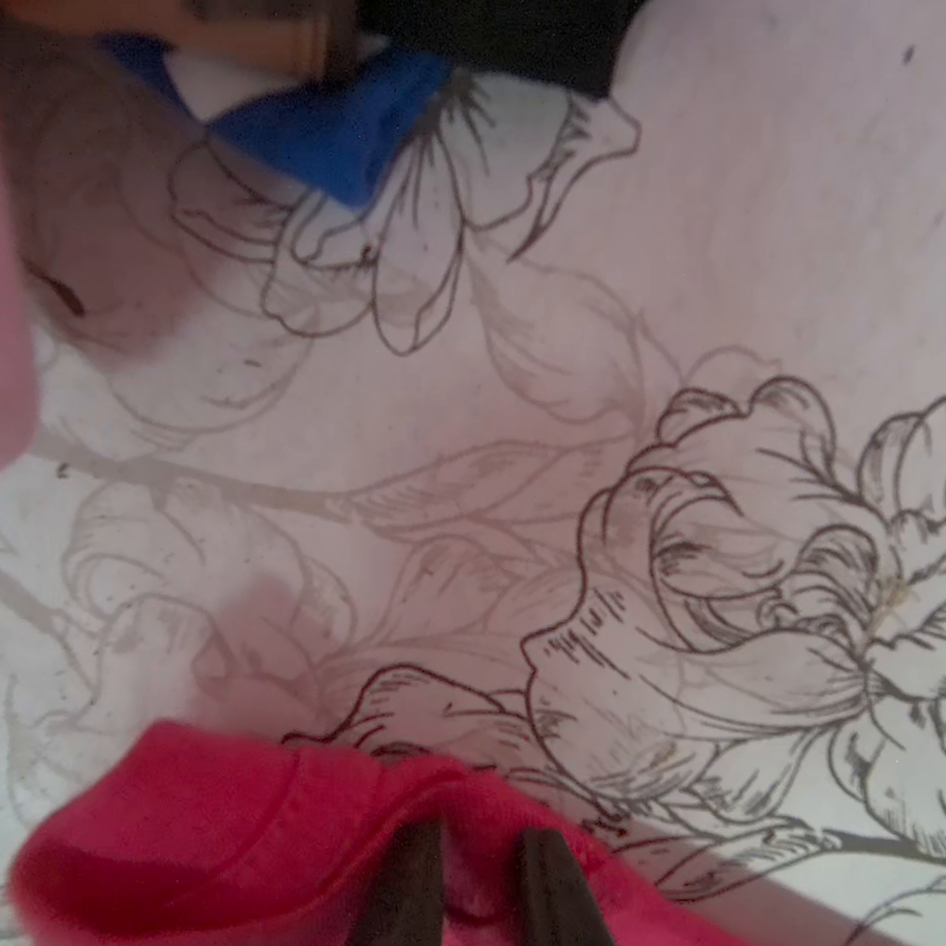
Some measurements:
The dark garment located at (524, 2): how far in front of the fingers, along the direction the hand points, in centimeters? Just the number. 2.0
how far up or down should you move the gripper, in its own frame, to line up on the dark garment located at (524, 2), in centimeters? 10.0 up
